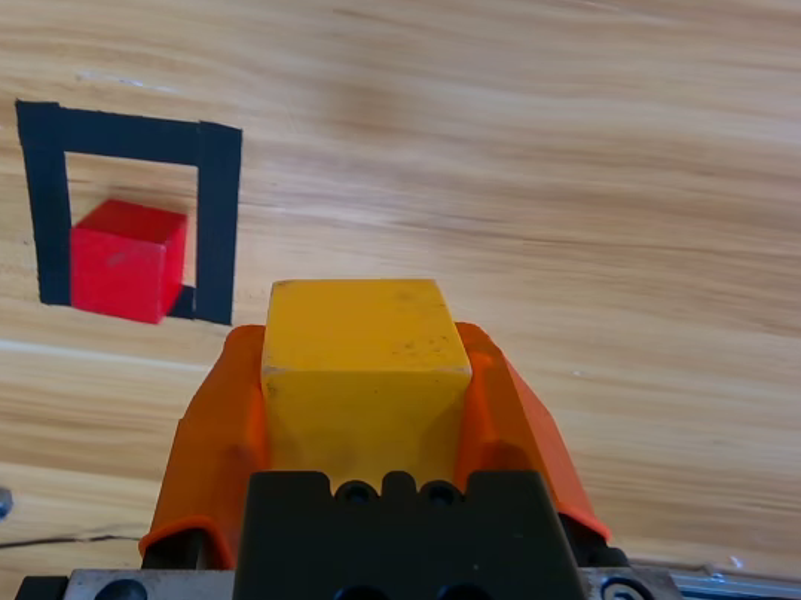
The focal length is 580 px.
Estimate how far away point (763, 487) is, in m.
0.349
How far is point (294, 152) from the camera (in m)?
0.264
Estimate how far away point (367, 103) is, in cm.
25.3
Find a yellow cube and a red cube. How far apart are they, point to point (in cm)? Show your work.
Yellow cube: at (364, 373), depth ≈ 11.8 cm
Red cube: at (127, 244), depth ≈ 24.6 cm
Difference in the image plane ≈ 10.2 cm
Depth difference = 24.6 − 11.8 = 12.8 cm
Distance = √(difference in the image plane² + depth difference²) = √(10.2² + 12.8²) = 16.4 cm
